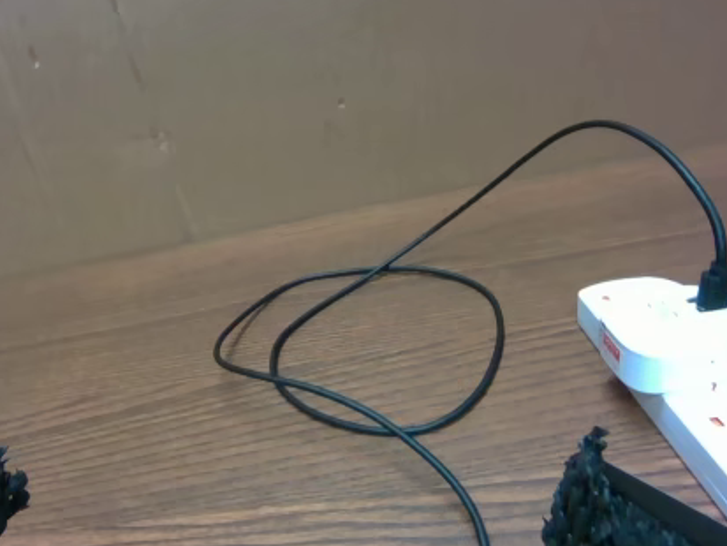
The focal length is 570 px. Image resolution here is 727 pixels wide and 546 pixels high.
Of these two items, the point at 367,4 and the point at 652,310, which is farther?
the point at 367,4

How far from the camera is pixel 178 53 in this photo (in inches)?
21.47

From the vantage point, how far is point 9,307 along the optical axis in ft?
1.872

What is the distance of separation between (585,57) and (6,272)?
680 millimetres

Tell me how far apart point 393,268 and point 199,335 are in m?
0.176

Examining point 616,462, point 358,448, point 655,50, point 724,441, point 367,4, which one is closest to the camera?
point 724,441

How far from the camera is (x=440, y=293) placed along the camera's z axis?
0.465m

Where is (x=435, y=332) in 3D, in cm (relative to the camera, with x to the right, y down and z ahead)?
(5.0, 4.2, 42.2)

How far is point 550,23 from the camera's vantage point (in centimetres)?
56.8

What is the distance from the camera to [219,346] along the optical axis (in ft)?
1.420

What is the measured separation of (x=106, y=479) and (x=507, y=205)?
430 mm

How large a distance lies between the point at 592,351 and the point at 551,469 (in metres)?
0.101

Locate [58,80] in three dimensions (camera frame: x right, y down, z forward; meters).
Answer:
(-0.311, -0.198, 0.545)

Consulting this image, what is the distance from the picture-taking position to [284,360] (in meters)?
0.421

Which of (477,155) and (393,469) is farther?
(477,155)

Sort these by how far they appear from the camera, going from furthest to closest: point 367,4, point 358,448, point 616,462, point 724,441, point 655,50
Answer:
point 655,50, point 367,4, point 358,448, point 616,462, point 724,441

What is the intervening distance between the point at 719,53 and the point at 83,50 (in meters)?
0.619

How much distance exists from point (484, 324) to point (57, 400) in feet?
1.084

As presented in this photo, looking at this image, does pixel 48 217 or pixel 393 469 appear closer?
pixel 393 469

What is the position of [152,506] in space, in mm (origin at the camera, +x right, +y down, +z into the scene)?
(-123, 136, 319)

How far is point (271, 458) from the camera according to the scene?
0.338m

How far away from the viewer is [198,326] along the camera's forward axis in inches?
18.84

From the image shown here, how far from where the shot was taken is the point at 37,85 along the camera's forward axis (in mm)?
545
